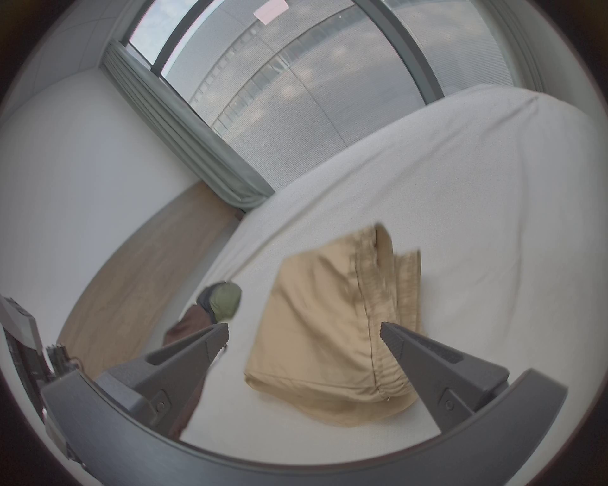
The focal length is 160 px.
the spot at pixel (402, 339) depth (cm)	6.7
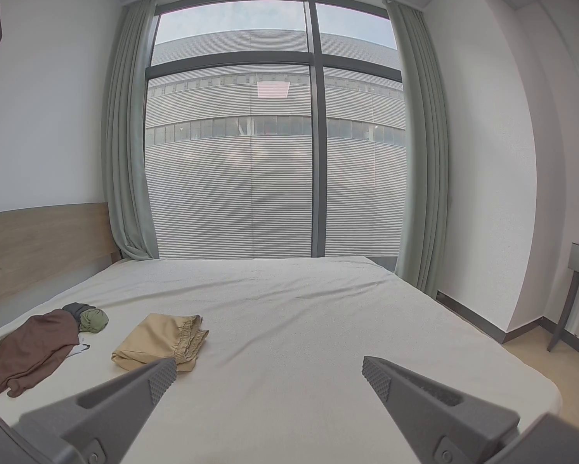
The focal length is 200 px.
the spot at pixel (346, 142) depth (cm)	149.7
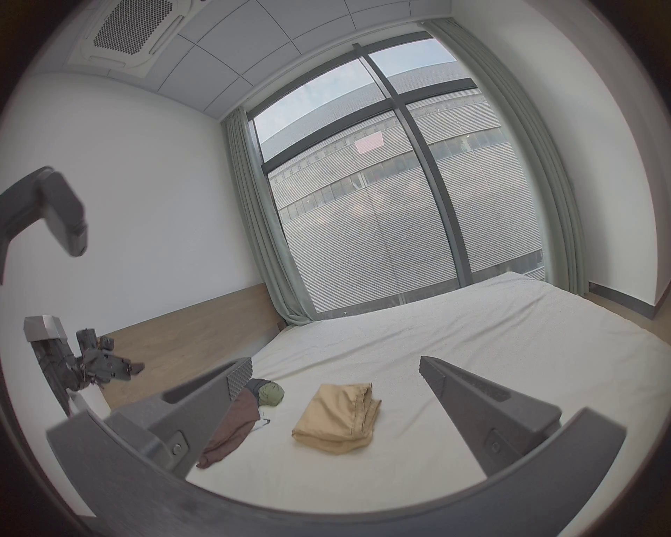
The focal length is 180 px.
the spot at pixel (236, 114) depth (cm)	153.8
